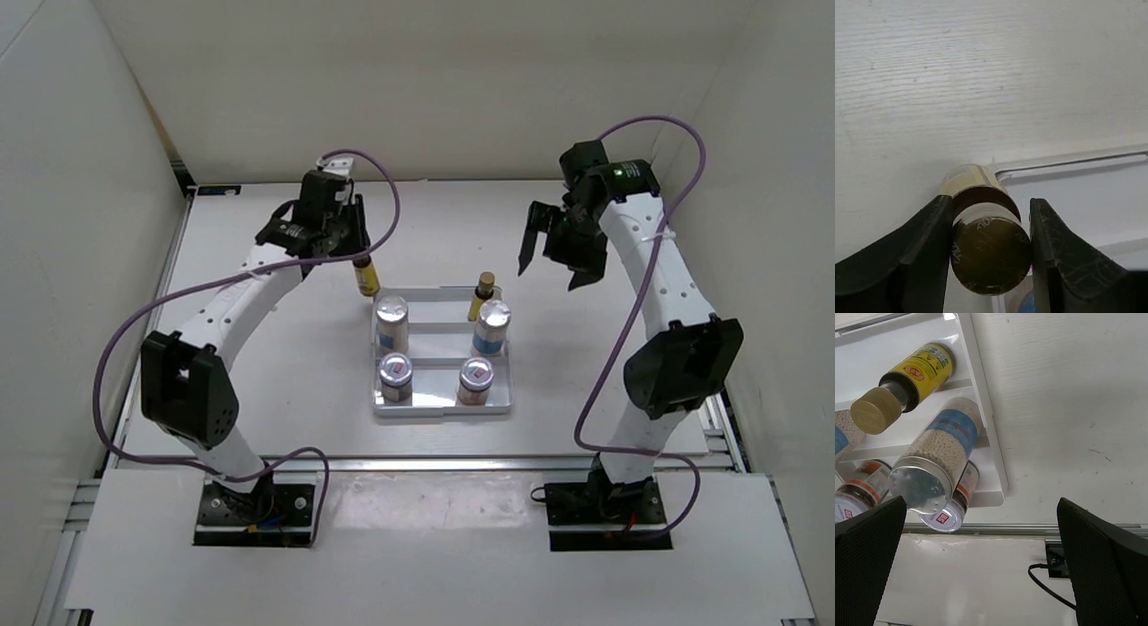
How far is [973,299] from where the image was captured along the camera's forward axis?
13.55 inches

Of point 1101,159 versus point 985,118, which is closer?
point 1101,159

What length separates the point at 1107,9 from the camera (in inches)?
14.33

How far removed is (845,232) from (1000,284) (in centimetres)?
22.7

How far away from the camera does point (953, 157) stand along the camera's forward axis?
1.118 ft

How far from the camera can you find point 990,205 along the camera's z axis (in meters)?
0.15

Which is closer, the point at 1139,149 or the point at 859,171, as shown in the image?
the point at 859,171

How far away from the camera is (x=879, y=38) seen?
12.97 inches

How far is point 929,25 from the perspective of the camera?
0.34 metres

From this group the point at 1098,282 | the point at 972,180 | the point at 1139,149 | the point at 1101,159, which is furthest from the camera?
the point at 1139,149

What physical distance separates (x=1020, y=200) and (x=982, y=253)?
0.21 metres

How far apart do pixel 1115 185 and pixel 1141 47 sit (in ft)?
0.44

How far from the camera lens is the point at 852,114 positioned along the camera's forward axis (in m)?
0.33

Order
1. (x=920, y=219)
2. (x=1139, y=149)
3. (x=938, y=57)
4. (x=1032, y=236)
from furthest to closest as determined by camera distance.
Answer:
(x=1139, y=149) → (x=938, y=57) → (x=1032, y=236) → (x=920, y=219)

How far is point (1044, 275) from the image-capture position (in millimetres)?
95

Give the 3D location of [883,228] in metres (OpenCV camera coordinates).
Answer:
(-0.089, 0.060, 0.331)

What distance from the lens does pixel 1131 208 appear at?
36.2cm

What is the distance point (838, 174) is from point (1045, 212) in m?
0.24

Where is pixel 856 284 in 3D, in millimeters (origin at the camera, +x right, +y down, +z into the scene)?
(-24, 22, 70)

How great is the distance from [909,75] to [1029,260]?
0.24 meters

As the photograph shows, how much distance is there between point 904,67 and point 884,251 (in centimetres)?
26.3

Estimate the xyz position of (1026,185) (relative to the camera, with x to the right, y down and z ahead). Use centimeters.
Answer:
(3.0, 2.5, 34.2)

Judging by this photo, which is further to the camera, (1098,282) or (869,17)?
(869,17)
